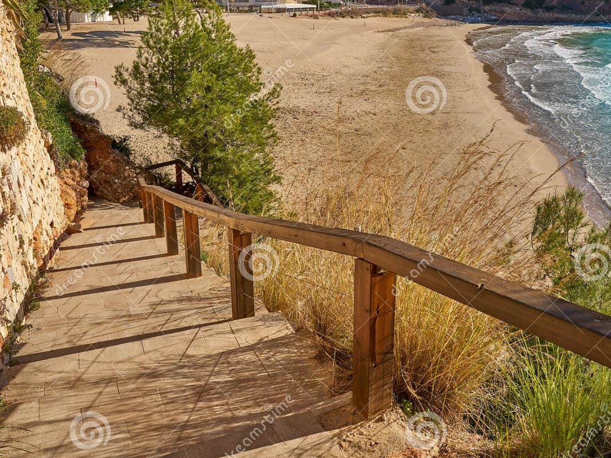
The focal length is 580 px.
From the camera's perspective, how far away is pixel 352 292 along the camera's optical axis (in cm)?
326

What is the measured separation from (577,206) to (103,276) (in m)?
5.20

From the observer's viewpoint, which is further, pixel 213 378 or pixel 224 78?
pixel 224 78

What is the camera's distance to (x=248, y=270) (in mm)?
3598

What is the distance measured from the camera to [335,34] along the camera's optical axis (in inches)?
1951

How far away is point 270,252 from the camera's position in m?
4.31

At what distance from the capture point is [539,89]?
26.7 metres

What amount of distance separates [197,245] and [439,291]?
3201 mm

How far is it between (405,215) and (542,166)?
11768 mm

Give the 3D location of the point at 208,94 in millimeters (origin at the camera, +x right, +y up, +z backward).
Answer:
(-1956, 2736, -11773)

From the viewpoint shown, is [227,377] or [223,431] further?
[227,377]

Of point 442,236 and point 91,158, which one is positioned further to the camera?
point 91,158

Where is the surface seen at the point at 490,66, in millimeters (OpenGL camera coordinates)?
(11153, 9809, -33881)

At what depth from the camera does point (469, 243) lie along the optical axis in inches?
123

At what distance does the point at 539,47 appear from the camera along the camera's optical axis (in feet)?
146

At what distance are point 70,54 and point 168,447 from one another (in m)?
22.7

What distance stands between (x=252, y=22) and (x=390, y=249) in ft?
175

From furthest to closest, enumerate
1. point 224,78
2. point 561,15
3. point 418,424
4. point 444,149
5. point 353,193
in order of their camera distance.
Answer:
1. point 561,15
2. point 444,149
3. point 224,78
4. point 353,193
5. point 418,424

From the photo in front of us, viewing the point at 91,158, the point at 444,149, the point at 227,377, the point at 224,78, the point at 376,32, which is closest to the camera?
the point at 227,377

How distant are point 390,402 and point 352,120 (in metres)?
19.9

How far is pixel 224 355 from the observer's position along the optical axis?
312cm

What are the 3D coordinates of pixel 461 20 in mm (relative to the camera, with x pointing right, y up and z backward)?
(19857, 26509, -71241)

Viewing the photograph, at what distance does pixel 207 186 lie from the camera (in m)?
11.7
